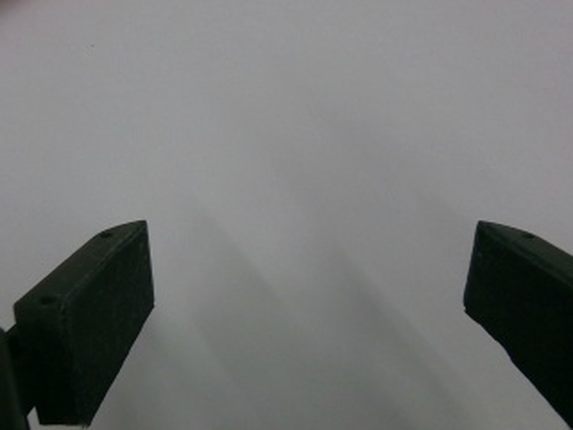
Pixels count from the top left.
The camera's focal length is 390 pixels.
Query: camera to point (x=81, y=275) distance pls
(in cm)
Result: 7 cm
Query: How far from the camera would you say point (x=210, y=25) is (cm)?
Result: 17 cm
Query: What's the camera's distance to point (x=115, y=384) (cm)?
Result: 11 cm
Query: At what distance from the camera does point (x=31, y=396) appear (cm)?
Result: 6 cm
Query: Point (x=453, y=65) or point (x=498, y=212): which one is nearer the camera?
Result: point (x=498, y=212)
